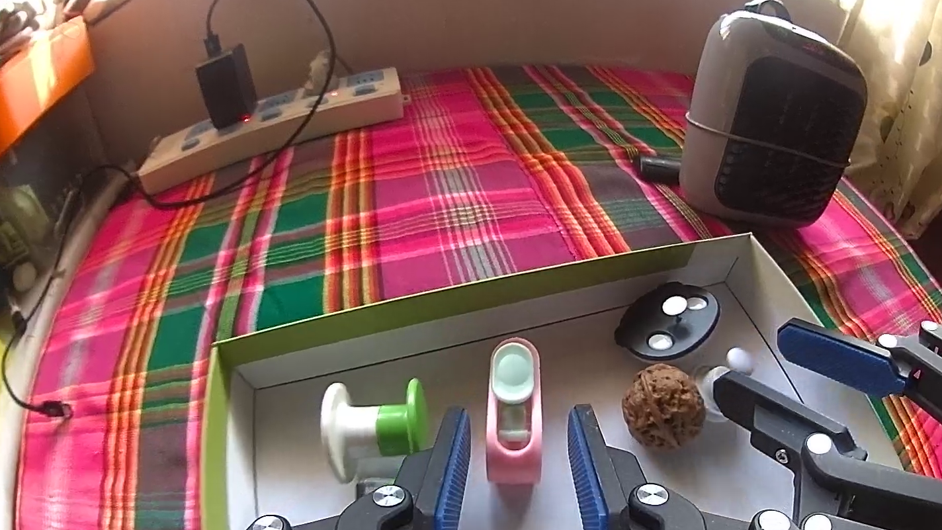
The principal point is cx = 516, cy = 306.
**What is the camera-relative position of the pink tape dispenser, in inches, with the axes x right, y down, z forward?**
(-0.1, 1.3, 5.2)

